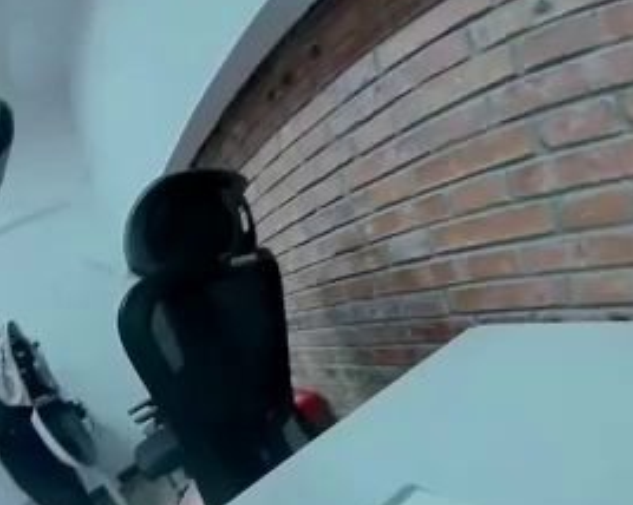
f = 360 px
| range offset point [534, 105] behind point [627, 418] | 10.7 inches |
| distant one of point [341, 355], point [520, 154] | point [341, 355] |
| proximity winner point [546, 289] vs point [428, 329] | point [546, 289] |
